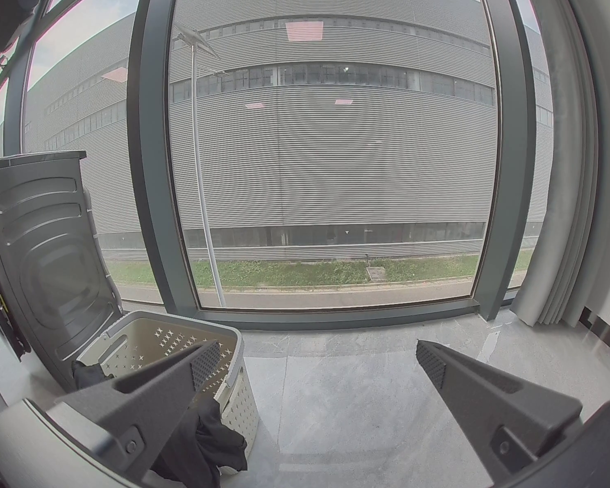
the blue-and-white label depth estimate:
not in the image
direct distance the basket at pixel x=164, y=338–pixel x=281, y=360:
0.437 m
